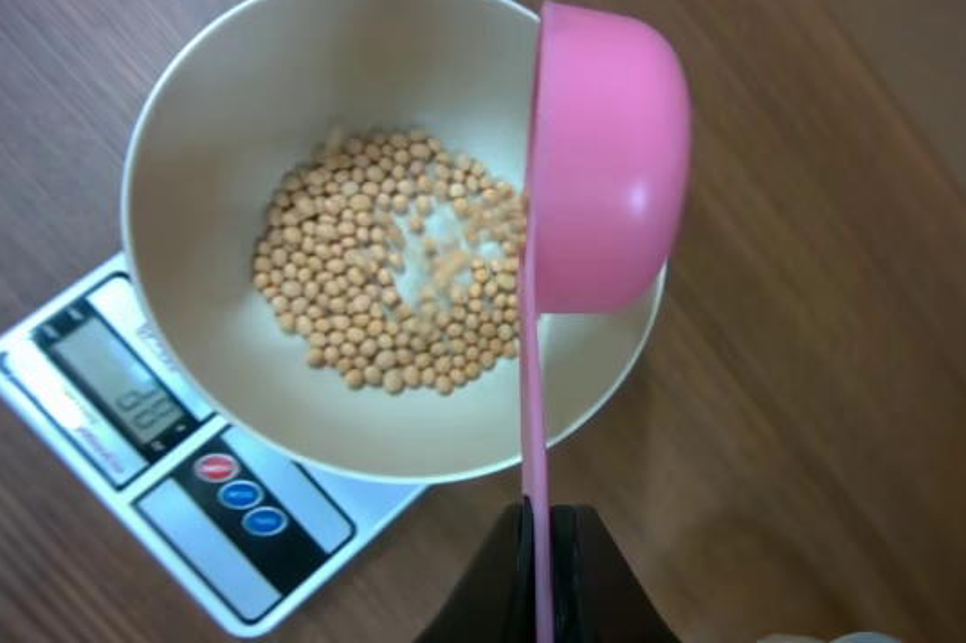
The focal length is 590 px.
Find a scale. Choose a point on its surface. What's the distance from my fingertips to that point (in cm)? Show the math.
Where the fingertips would meet: pixel (547, 532), depth ≈ 9.5 cm
Scale: pixel (253, 523), depth ≈ 23.1 cm
Forward = object depth - fingertip depth = 23.1 - 9.5 = 13.6 cm
Right of the fingertips ≈ -11.7 cm
Down from the fingertips ≈ 4.7 cm
Straight-line distance = √(forward² + right² + down²) = √(13.6² + (-11.7)² + 4.7²) = 18.5 cm
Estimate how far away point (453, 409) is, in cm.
22.7
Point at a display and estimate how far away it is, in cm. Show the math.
Position in the image: (92, 352)
Edges: (74, 330), (162, 429)
Size in pixels = √((162 - 74)² + (429 - 330)²) = 132 px
Real size ≈ 5.1 cm
Depth = focal length · real size / size in pixels = 590 · 5.1 / 132 = 22.8 cm
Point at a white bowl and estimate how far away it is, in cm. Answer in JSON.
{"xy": [305, 63], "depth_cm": 20.6}
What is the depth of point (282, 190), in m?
0.225
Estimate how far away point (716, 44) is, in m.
0.360
